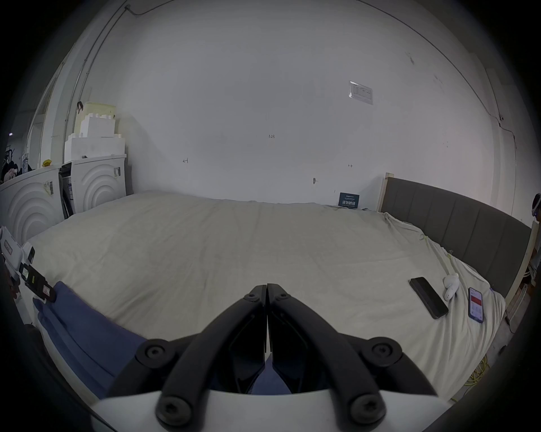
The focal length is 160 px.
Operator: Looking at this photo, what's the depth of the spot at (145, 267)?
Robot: 0.318 m
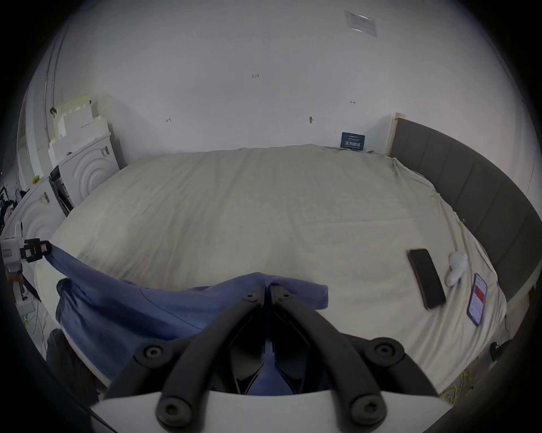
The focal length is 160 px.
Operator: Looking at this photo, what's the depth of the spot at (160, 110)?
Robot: 0.810 m
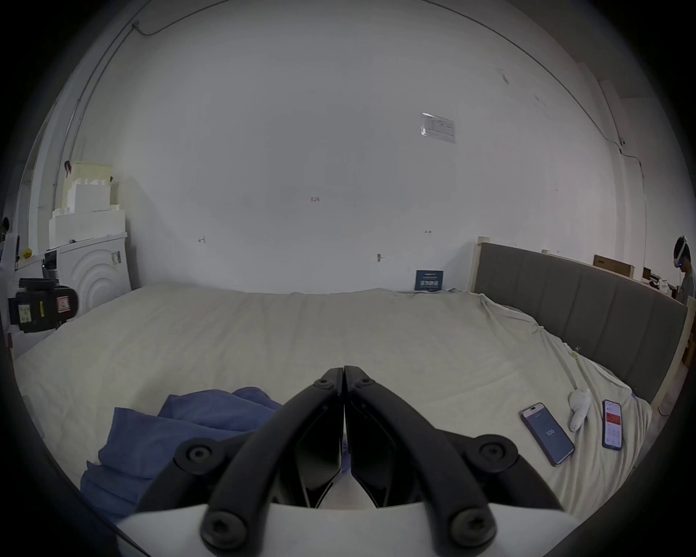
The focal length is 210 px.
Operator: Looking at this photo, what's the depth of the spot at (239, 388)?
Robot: 0.355 m
